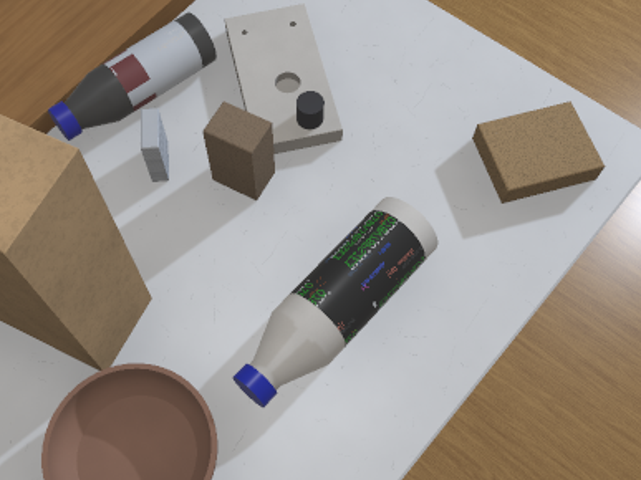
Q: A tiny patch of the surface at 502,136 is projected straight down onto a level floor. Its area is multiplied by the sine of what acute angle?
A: 90 degrees
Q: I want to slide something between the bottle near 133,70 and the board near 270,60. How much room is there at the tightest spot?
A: 0.015 m
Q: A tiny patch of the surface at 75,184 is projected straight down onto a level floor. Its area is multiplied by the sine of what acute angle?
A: 0 degrees
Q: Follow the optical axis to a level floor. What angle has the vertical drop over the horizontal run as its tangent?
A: 63 degrees
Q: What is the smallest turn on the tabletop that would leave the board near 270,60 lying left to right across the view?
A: 76 degrees
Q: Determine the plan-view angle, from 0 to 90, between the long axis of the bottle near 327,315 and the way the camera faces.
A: 39 degrees
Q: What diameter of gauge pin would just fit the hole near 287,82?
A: 0.022 m
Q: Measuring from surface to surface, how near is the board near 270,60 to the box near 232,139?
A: 0.005 m
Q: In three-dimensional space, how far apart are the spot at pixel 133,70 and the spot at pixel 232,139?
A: 0.126 m
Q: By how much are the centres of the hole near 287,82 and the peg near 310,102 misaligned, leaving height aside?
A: 0.041 m
